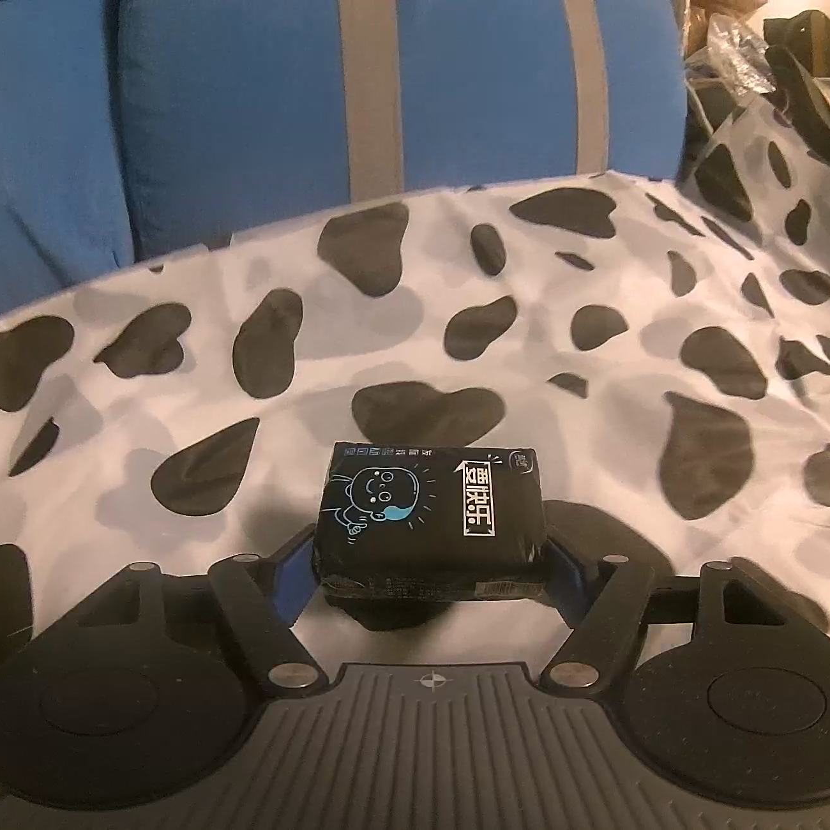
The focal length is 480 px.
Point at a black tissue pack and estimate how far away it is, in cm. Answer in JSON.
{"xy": [412, 523], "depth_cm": 13.5}
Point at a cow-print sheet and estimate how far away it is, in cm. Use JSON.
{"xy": [700, 361], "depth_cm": 29.1}
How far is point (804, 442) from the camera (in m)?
0.23
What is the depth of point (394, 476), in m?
0.14
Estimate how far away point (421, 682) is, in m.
0.06
